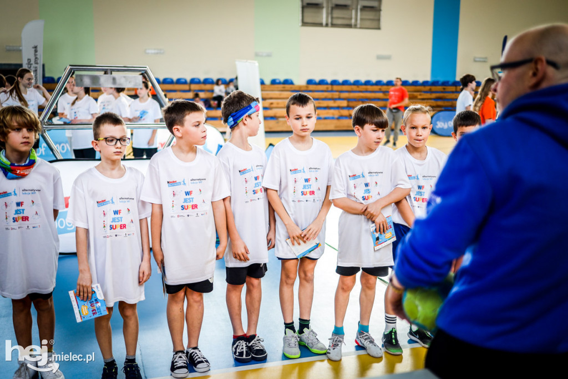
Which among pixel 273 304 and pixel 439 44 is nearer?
pixel 273 304

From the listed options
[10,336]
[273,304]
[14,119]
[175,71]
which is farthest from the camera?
[175,71]

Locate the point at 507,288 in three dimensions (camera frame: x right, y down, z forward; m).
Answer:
(0.52, 0.23, 0.98)

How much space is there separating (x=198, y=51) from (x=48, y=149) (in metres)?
11.3

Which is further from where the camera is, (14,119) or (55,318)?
(55,318)

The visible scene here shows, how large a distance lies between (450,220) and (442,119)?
1493cm

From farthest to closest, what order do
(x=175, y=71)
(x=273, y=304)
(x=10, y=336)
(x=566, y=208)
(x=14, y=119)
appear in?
(x=175, y=71) → (x=273, y=304) → (x=10, y=336) → (x=14, y=119) → (x=566, y=208)

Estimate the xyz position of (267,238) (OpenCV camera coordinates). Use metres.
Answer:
(-0.12, 0.33, 2.93)

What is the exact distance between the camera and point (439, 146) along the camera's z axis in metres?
12.1

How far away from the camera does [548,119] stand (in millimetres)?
951

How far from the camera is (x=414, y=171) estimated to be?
3027 mm

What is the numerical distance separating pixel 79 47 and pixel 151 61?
8.65 feet

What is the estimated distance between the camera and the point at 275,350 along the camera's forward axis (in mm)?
2855

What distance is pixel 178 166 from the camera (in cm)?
256

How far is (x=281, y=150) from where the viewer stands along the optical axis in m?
2.86

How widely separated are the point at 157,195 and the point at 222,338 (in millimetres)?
1165

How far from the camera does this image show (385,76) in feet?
65.2

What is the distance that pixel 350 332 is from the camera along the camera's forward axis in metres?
3.12

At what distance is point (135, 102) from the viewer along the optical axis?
21.8 ft

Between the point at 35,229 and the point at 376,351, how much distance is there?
2240mm

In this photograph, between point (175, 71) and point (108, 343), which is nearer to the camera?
point (108, 343)

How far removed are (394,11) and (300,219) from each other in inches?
744

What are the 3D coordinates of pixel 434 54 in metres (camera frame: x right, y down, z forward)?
(7.17, -6.43, 20.25)
